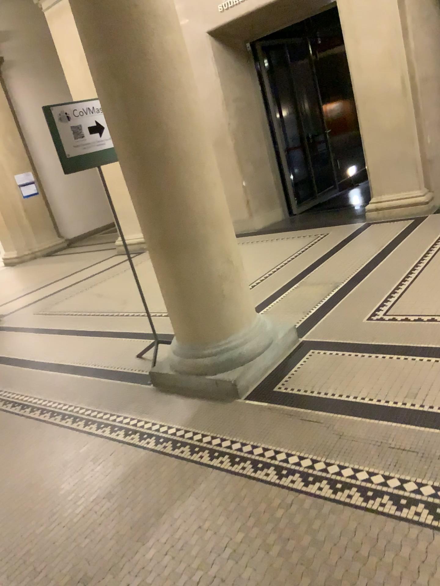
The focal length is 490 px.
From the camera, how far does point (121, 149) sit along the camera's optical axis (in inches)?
104

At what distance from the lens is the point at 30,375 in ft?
13.0

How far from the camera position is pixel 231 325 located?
2.90 m

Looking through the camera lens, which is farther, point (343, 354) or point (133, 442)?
point (343, 354)

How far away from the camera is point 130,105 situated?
8.28 feet

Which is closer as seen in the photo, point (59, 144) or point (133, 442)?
point (133, 442)

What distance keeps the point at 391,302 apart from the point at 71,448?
90.3 inches

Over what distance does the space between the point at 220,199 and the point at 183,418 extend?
125 centimetres

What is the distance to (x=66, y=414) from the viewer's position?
3129 mm

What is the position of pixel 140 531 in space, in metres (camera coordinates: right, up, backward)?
(-0.31, -0.97, -1.95)

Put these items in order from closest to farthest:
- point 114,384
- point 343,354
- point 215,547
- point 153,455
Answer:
point 215,547 → point 153,455 → point 343,354 → point 114,384

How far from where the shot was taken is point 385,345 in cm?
285

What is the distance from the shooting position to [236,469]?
7.10 feet

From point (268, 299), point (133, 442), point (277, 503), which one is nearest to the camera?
point (277, 503)

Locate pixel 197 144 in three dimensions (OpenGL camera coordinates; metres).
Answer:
(-0.12, 0.77, -2.65)

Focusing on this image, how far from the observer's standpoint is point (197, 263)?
9.05 feet

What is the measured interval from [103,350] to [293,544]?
2713mm

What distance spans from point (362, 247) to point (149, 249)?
2.81 m

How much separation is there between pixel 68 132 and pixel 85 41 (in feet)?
2.21

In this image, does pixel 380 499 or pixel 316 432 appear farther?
pixel 316 432

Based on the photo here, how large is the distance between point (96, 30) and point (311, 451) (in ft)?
7.33

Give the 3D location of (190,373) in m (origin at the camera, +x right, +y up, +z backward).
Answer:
(-0.17, -0.52, -2.93)

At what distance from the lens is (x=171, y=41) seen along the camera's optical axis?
2482mm
